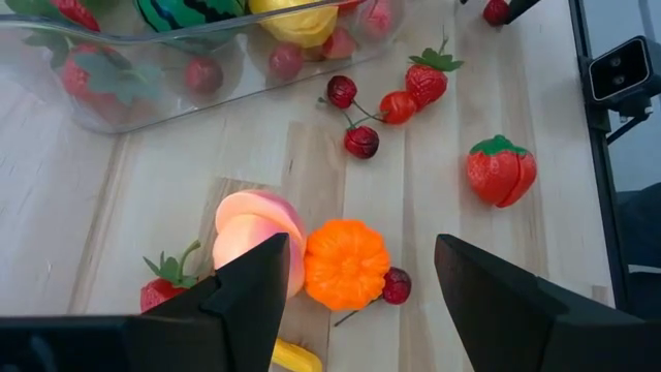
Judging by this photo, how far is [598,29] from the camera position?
367 millimetres

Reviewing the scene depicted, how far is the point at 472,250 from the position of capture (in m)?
0.090

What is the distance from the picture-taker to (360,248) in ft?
0.594

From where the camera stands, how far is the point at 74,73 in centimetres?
17.3

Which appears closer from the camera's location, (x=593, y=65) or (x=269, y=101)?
(x=269, y=101)

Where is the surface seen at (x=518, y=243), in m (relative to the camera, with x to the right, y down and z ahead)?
(0.142, 0.041, 0.254)

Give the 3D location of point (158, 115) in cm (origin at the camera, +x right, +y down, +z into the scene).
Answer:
(-10.8, -4.6, 20.5)

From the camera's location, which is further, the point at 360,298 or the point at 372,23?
the point at 372,23

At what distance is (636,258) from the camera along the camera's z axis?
280mm

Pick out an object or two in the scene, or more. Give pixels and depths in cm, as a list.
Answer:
- small dark berry (396, 286): 20.0 cm

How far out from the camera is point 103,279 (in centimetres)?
17.8

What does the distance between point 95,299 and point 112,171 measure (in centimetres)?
7.1

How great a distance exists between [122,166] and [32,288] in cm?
7.5

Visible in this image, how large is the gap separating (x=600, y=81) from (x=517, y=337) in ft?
1.099

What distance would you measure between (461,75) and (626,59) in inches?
5.67

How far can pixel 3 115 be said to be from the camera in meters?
0.186

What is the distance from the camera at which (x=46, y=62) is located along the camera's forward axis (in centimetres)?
19.9

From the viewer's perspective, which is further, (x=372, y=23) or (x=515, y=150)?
(x=372, y=23)
